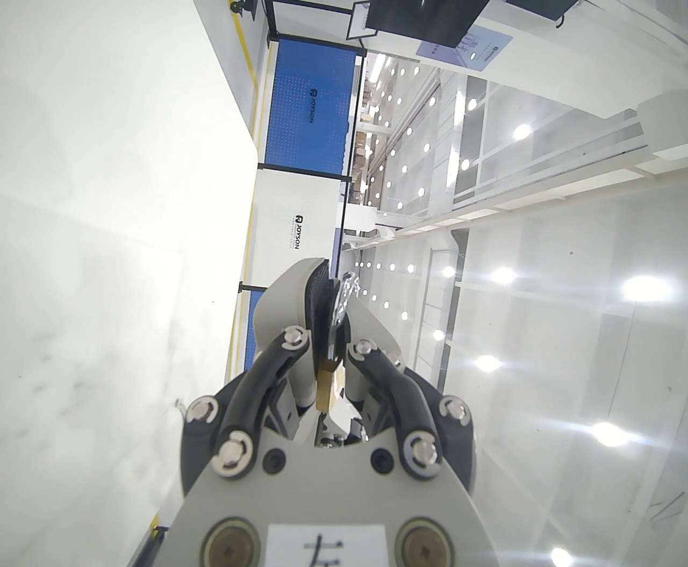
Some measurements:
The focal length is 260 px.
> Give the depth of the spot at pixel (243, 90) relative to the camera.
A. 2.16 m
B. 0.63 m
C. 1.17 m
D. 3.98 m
A
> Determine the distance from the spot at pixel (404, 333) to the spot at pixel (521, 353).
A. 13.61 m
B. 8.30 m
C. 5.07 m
C
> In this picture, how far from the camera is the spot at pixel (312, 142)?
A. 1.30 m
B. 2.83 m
B
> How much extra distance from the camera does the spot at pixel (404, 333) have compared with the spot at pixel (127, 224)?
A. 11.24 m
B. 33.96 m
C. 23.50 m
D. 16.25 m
A
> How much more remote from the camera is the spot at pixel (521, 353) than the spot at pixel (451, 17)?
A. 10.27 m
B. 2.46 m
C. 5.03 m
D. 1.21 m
C
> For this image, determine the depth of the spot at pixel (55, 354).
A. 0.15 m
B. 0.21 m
A
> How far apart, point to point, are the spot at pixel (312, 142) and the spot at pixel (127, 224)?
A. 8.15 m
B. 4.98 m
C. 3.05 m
C
